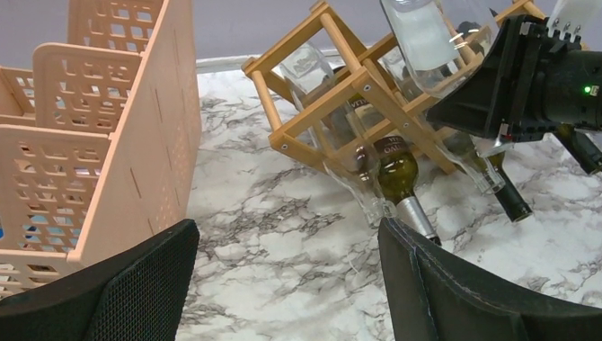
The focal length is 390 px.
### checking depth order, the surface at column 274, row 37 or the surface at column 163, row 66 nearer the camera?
the surface at column 163, row 66

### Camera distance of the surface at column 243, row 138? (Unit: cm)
about 61.3 centimetres

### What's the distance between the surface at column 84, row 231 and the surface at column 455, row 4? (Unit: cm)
about 41.1 centimetres

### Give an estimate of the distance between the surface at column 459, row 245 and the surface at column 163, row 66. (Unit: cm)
about 45.8 centimetres

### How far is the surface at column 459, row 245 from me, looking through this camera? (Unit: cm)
about 55.8 centimetres

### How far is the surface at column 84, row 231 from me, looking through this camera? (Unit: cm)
about 20.8 centimetres

